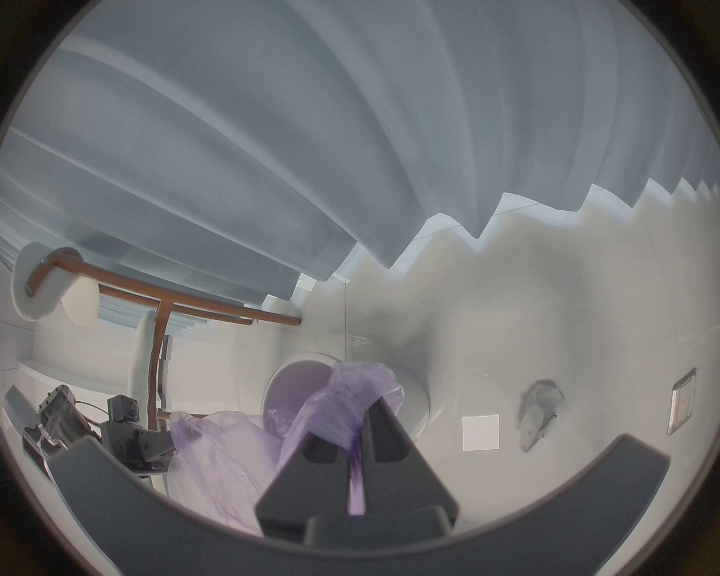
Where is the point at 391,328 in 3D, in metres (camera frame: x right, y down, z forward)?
(0.074, 0.090, 0.442)

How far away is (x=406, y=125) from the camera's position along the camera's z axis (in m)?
0.22

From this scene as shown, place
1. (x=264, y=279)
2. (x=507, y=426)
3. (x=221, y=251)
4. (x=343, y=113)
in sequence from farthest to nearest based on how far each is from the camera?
(x=264, y=279) > (x=221, y=251) > (x=507, y=426) > (x=343, y=113)

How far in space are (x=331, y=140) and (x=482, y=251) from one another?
0.36 meters

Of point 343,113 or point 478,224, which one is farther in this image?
point 478,224

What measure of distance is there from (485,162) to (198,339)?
187.5 cm

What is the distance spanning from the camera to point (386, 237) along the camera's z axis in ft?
1.23

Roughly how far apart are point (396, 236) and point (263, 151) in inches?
11.39

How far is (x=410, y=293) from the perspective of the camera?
44.2cm

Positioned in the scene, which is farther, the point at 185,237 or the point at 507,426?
the point at 185,237

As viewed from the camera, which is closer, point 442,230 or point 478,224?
point 478,224

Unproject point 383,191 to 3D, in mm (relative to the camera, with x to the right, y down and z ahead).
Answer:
(40, -164, 305)

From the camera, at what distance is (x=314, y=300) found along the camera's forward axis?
0.61 metres

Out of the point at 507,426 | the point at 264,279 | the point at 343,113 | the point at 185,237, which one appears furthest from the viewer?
the point at 264,279

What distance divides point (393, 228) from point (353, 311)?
0.24m

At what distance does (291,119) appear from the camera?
165 mm

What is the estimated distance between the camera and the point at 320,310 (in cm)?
58.3

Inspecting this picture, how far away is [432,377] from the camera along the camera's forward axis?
0.36 metres

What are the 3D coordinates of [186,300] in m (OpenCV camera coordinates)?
(-0.390, 0.024, 0.347)

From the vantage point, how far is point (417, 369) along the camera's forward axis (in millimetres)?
381

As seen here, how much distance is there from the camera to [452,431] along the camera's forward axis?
303 mm

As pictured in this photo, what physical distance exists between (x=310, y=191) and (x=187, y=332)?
7.203 ft

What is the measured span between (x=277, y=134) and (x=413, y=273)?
1.250 ft
